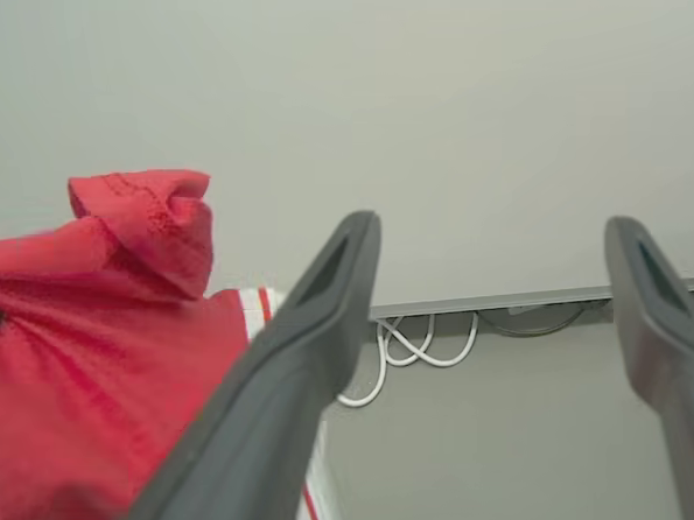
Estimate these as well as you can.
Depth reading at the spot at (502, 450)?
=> 0.614 meters
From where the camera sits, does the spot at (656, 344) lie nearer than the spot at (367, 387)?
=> yes
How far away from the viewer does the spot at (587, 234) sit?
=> 0.614 meters
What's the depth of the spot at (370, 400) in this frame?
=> 0.731 meters
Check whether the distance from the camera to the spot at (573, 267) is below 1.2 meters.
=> yes
